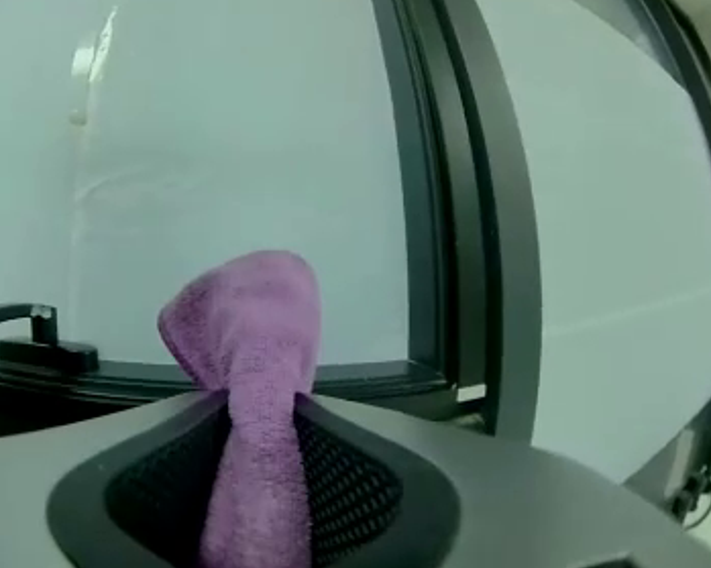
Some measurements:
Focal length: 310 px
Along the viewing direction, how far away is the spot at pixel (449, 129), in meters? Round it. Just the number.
0.28
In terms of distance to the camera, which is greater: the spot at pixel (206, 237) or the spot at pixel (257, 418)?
spot at pixel (206, 237)
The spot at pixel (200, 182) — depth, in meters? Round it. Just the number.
0.29
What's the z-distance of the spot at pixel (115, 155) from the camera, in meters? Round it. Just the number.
0.26
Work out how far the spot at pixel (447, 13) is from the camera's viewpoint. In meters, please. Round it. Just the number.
0.27
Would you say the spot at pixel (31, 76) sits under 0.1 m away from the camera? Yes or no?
No
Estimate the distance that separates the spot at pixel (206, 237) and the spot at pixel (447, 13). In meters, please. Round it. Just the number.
0.37
